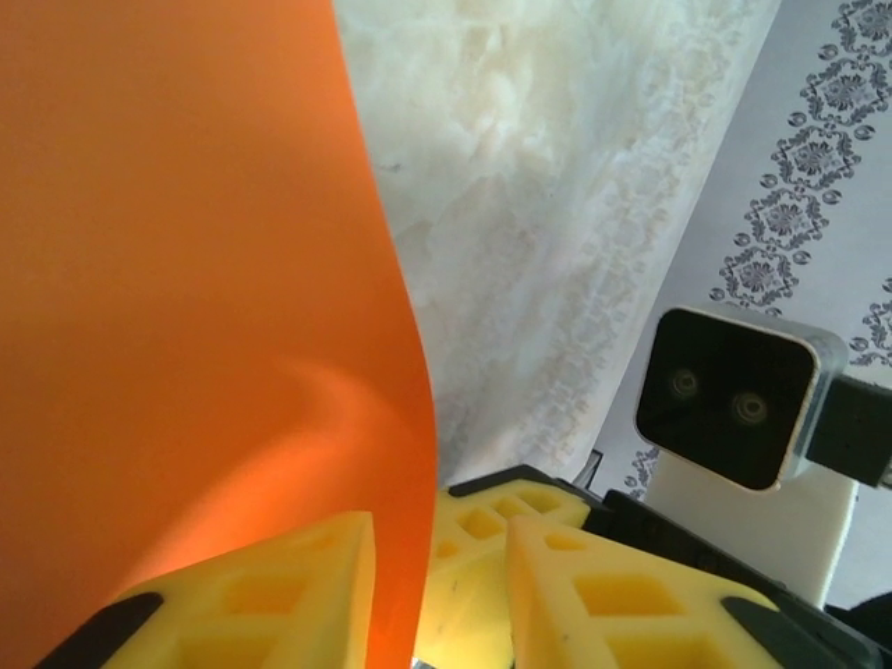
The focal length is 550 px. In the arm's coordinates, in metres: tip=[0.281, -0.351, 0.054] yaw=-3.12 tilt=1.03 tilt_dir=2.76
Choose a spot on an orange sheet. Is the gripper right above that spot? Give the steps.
Orange sheet: at (215, 389)
Where the gripper would land: (296, 446)
Gap right in the image ≈ -0.008 m
Gap up in the image ≈ 0.024 m
Image right, in the arm's axes = (cos(yaw), sin(yaw)) = (cos(-3.12), sin(-3.12)) = (-1.000, -0.022)
Image up, in the arm's axes = (-sin(yaw), cos(yaw)) = (0.022, -1.000)
Move = gap right * image right + gap up * image up = -0.008 * (-1.000, -0.022) + 0.024 * (0.022, -1.000) = (0.009, -0.024) m
Target = tip + move = (0.281, -0.351) + (0.009, -0.024) = (0.290, -0.375) m
Distance to move = sqrt(0.009^2 + (-0.024)^2) = 0.026 m
Lined up (within 0.02 m)? 0.026 >= 0.02, so no
